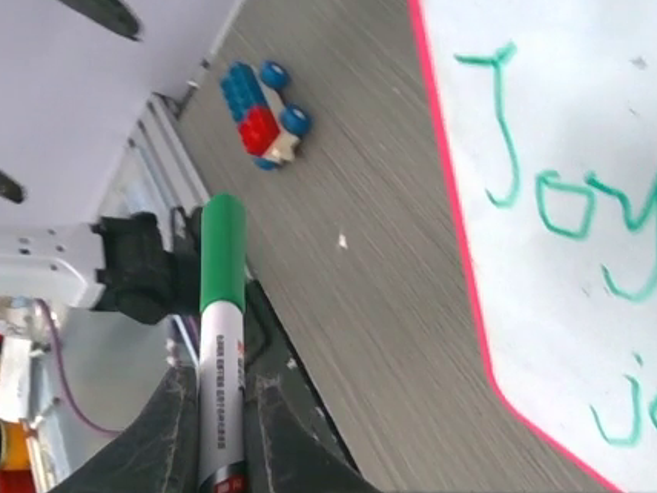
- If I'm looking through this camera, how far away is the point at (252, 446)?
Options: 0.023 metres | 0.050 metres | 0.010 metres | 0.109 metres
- 0.109 metres
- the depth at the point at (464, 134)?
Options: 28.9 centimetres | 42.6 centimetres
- 28.9 centimetres
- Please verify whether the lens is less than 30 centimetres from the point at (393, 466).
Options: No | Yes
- No
